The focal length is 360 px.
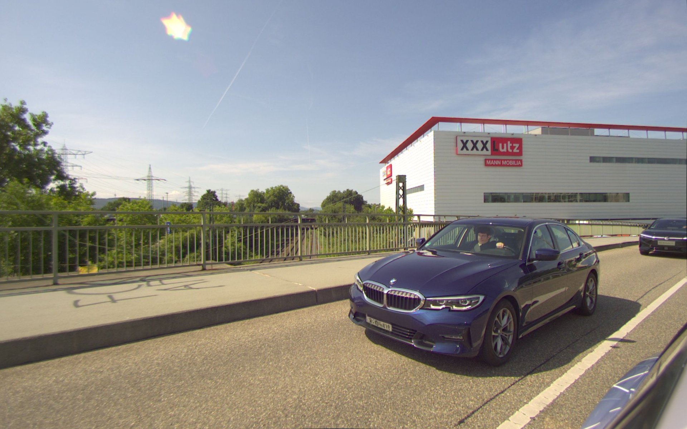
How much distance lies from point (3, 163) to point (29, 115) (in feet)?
21.2

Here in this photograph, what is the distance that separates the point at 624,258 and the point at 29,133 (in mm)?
41967

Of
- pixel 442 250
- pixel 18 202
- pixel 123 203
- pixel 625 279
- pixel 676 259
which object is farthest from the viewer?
pixel 123 203

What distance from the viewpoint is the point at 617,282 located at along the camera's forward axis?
788 centimetres

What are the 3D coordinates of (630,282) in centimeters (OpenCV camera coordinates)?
(656, 156, 800)

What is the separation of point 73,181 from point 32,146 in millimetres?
5199

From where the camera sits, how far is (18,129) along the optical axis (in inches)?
1190

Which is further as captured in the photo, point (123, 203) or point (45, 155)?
point (123, 203)

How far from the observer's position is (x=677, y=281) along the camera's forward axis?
321 inches

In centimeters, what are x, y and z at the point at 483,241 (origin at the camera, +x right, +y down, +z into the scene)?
(208, 43, 511)

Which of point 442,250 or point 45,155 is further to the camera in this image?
point 45,155

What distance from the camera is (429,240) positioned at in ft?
18.2

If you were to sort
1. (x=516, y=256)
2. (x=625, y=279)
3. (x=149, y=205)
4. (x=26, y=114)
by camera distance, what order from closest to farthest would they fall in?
(x=516, y=256) < (x=625, y=279) < (x=26, y=114) < (x=149, y=205)

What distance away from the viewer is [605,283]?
7771 millimetres

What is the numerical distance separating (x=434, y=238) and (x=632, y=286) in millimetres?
5101

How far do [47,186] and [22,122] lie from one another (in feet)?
18.8

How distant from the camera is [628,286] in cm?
739

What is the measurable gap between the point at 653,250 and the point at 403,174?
10633mm

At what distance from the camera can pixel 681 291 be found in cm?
698

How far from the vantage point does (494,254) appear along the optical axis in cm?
434

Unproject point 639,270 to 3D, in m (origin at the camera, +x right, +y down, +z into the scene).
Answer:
(8.33, 1.60, 9.82)

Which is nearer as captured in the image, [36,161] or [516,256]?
[516,256]

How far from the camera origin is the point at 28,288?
18.5ft
